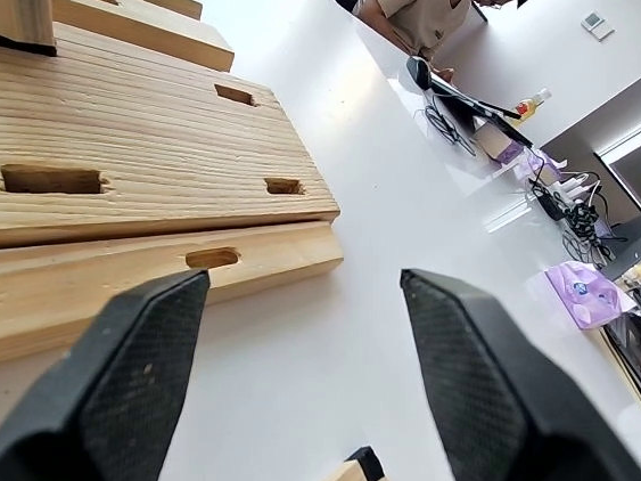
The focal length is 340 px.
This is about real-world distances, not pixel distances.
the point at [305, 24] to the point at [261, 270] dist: 49.9 centimetres
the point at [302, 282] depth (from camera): 23.3 centimetres
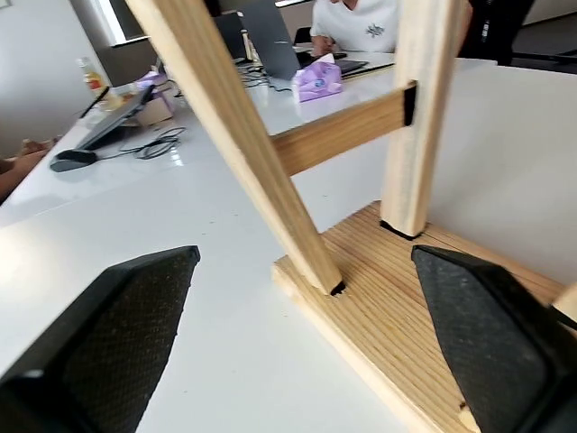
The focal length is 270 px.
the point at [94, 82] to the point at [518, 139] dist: 134.4 centimetres
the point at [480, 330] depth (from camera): 6.2 centimetres
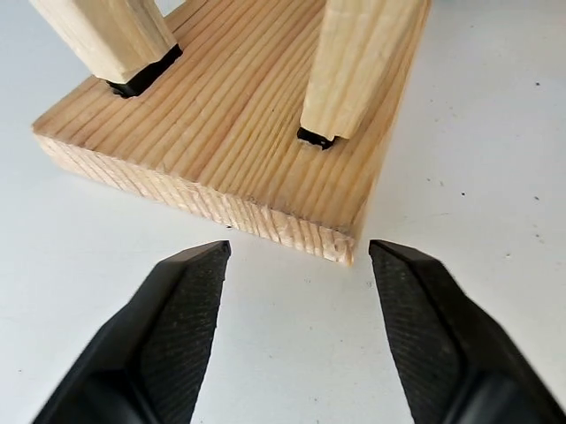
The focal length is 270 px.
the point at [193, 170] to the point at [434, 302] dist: 10.2 centimetres
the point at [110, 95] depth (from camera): 13.0 centimetres
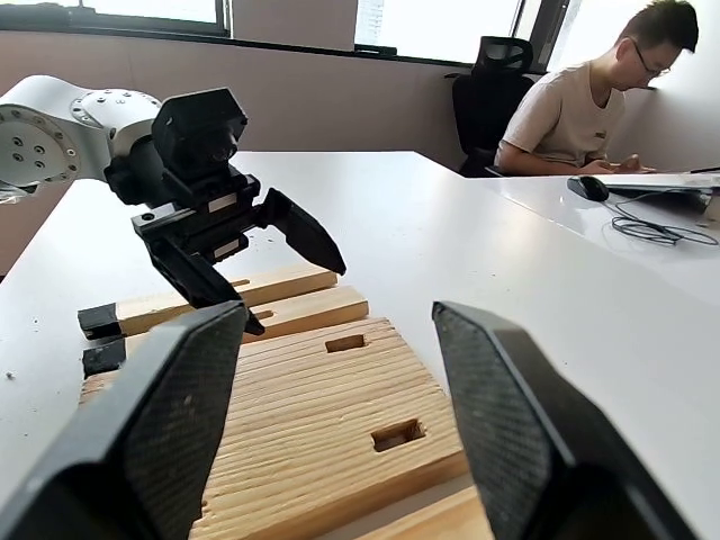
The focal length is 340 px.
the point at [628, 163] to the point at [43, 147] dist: 145.2 centimetres
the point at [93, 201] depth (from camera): 51.1 centimetres
